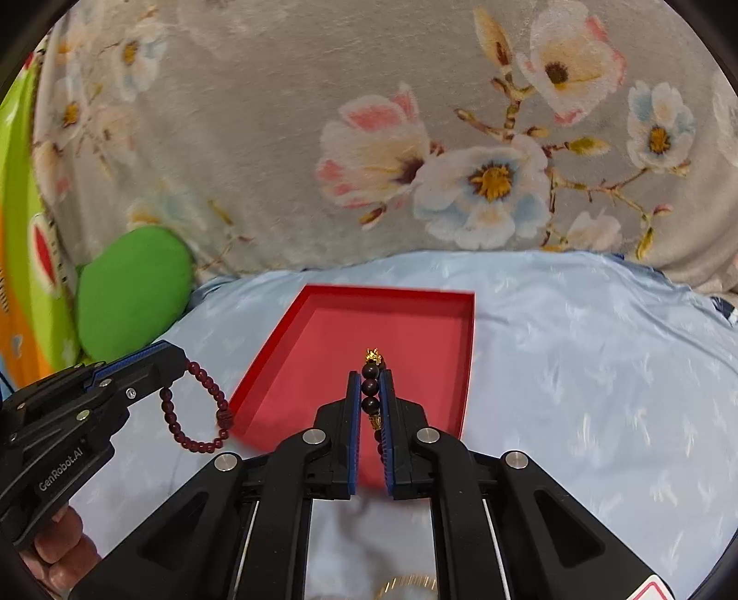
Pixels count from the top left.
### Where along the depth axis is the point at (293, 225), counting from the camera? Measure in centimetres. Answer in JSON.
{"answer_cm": 48.8}

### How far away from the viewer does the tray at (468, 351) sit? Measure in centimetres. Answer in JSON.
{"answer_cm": 29.4}

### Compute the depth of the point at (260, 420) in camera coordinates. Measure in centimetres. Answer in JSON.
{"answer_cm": 31.1}

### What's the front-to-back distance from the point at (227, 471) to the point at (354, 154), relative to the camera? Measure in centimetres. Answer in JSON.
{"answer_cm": 30.9}

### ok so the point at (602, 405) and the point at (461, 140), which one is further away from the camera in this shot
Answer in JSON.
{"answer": "point at (461, 140)"}

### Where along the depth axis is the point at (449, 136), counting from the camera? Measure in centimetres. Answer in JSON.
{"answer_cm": 32.3}

